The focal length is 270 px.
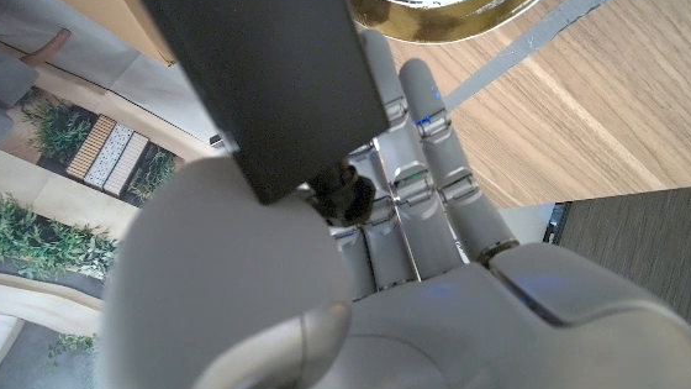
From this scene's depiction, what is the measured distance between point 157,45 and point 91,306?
0.493m

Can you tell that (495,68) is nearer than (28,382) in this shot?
Yes

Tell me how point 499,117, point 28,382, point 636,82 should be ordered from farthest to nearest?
1. point 28,382
2. point 499,117
3. point 636,82

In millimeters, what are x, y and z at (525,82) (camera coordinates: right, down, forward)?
(171, -97, 260)

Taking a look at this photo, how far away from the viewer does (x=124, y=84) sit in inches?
24.41

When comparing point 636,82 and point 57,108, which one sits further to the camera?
point 57,108

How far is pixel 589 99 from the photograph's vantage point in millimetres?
242

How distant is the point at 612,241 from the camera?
5.690ft

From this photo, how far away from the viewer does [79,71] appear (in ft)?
2.000

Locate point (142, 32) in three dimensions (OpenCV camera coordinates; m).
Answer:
(-0.319, -0.232, 0.462)

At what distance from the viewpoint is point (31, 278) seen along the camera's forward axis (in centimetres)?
54.6

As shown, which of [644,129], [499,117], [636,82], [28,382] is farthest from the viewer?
[28,382]

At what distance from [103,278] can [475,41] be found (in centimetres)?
77.0

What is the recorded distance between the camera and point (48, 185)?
0.557m

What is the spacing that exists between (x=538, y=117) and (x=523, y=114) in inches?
0.57

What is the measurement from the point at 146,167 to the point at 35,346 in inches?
14.57

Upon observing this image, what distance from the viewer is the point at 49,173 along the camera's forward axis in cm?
56.0

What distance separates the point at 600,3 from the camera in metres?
0.184

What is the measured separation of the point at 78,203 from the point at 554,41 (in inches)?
31.12

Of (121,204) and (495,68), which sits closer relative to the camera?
(495,68)

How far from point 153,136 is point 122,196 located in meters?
0.134

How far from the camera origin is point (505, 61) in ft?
0.831

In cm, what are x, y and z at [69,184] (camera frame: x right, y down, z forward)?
(-54.3, -1.6, 56.8)
